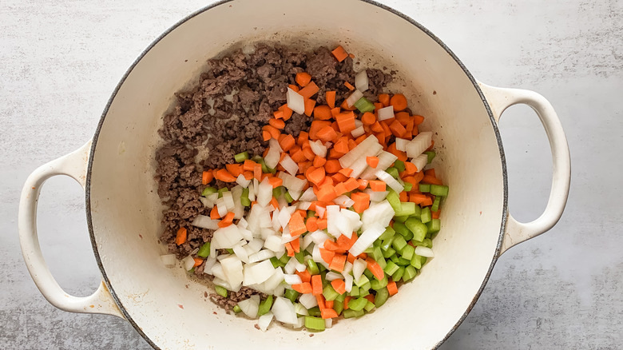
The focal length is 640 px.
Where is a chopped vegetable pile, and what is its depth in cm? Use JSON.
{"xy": [323, 209], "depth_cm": 46.9}
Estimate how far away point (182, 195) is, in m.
0.487
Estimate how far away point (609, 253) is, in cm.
51.2
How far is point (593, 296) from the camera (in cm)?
51.1
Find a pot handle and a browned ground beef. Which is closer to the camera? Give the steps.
Pot handle: at (32, 241), depth ≈ 41.2 cm
Browned ground beef: at (235, 128), depth ≈ 48.8 cm
Compare the depths: 41.2 < 48.8
Closer to the camera: pot handle
